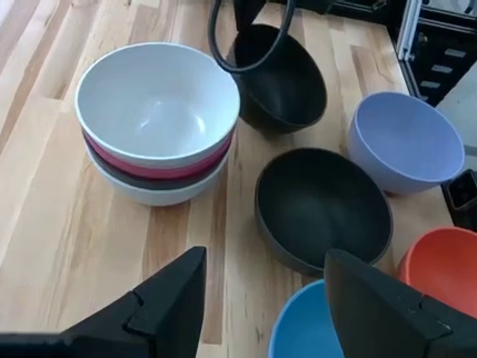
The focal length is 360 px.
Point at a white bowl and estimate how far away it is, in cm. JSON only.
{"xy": [156, 100], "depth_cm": 39.6}
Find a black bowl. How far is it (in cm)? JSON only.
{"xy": [321, 207], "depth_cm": 43.9}
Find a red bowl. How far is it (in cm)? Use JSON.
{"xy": [455, 266], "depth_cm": 42.1}
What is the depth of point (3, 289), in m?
0.344
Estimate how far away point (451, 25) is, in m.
0.760
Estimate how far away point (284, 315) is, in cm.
30.6
